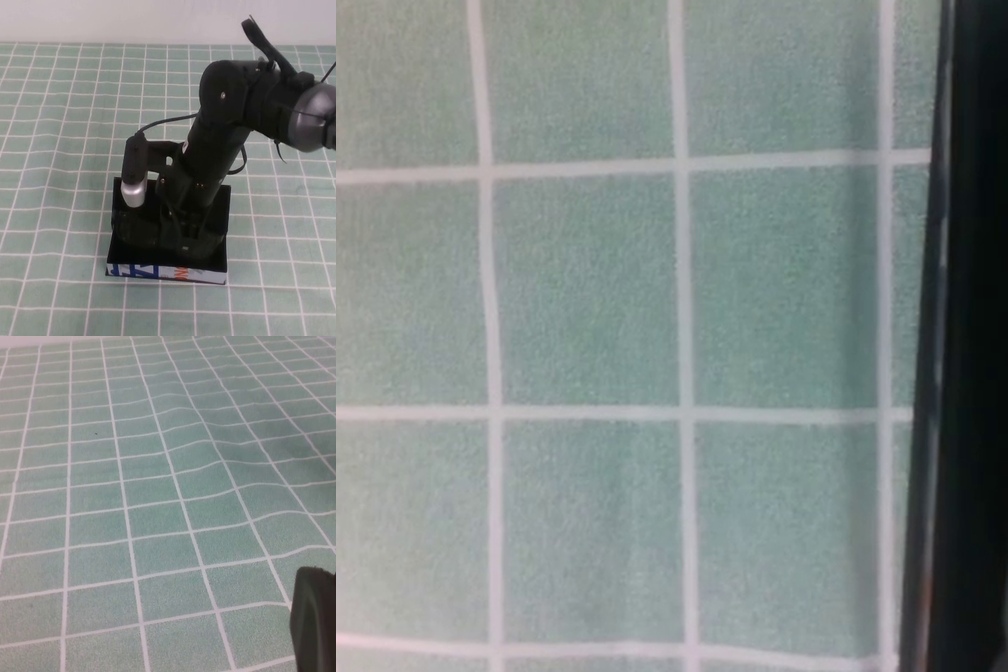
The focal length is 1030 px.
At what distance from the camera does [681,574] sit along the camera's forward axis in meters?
0.208

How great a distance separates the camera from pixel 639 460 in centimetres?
20.9

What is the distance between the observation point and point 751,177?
0.655 ft

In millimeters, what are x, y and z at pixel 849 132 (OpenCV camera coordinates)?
(34, -39, 195)

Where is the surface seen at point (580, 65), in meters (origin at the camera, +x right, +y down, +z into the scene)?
(-0.017, -0.053, 0.205)

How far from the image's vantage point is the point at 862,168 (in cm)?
19.5

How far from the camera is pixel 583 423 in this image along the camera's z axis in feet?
0.691

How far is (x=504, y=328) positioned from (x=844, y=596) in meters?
0.087

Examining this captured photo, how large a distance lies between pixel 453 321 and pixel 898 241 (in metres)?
0.091

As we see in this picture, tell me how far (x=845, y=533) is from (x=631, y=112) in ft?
0.303

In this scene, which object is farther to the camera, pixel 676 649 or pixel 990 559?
pixel 676 649

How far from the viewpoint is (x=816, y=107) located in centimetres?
19.6

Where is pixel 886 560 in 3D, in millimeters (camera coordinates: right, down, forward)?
(42, 44, 198)

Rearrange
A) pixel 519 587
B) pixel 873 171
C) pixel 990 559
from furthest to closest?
1. pixel 519 587
2. pixel 873 171
3. pixel 990 559

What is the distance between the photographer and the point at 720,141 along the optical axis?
7.89 inches

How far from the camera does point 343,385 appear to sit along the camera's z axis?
221 mm

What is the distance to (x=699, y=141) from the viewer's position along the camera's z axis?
0.661ft

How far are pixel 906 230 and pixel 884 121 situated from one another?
0.068 feet

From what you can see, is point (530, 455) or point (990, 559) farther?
point (530, 455)

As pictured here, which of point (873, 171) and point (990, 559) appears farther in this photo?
point (873, 171)

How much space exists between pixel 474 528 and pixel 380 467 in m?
0.024

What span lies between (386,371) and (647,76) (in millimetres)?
81

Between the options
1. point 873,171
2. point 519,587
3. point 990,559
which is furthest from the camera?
point 519,587
